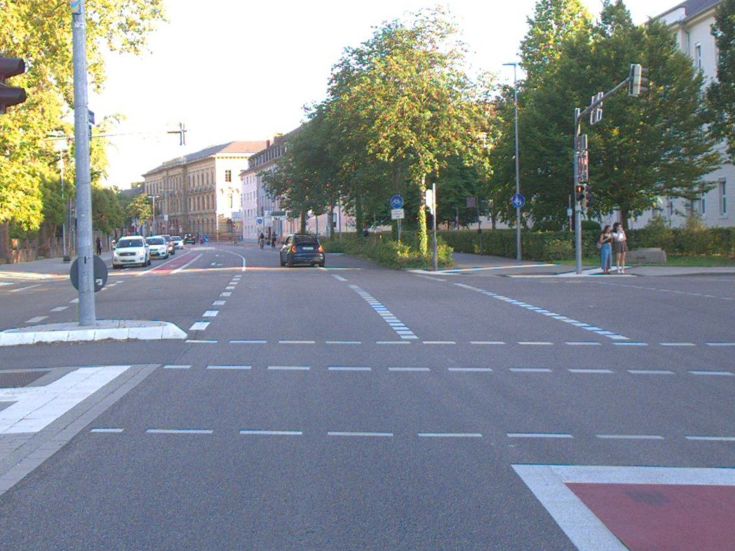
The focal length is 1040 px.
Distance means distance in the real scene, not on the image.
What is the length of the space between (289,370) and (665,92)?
3750 cm

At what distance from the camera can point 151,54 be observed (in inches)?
1626

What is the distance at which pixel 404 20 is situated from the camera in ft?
139

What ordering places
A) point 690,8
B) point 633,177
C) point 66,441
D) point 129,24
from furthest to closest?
point 690,8
point 633,177
point 129,24
point 66,441

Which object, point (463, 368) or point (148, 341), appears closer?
point (463, 368)

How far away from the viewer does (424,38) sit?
43464 millimetres

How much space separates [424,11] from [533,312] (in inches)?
1020

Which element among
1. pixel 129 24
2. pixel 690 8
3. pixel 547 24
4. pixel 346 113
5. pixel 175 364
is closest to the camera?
pixel 175 364

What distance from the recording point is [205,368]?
11.9m

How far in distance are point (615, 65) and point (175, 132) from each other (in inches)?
786

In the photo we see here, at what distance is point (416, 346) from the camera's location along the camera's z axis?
14458 millimetres

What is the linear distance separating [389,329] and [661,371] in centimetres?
572

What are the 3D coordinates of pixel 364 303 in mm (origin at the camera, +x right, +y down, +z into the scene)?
(-80, 588, 22962)

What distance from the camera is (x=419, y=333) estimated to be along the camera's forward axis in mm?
16261

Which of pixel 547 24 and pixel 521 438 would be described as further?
pixel 547 24

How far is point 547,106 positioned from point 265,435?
41.6 metres

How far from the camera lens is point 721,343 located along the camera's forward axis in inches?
600

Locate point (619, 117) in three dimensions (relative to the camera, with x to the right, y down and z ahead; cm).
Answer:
(1079, -643, 4473)

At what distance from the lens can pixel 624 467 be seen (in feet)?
23.1

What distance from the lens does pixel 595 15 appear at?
182ft

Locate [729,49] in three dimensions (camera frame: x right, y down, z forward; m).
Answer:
(14.85, -8.85, 42.99)

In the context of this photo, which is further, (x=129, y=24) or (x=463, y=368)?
(x=129, y=24)

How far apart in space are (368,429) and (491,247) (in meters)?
47.0
